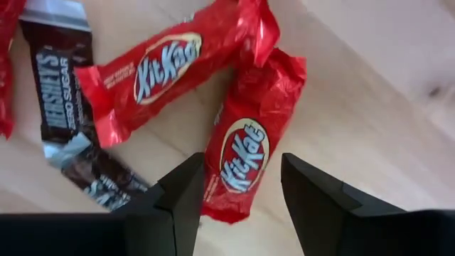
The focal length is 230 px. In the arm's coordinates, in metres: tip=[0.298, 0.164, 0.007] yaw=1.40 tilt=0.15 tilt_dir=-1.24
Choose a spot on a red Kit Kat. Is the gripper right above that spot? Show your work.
Red Kit Kat: at (244, 153)
Going straight down, the gripper lands at: (248, 166)
Offset right in the image ≈ -0.001 m
Offset up in the image ≈ 0.012 m
Image right, in the arm's axes = (cos(yaw), sin(yaw)) = (cos(1.40), sin(1.40)) = (0.170, 0.985)
Image up, in the arm's axes = (-sin(yaw), cos(yaw)) = (-0.985, 0.170)
Move = offset right · image right + offset up · image up = -0.001 · (0.170, 0.985) + 0.012 · (-0.985, 0.170) = (-0.012, 0.001) m
New position = tip + move = (0.298, 0.164) + (-0.012, 0.001) = (0.286, 0.165) m
Distance to move = √((-0.012)² + 0.001²) = 0.012 m
Lined up (within 0.02 m)? 0.012 < 0.02, so yes
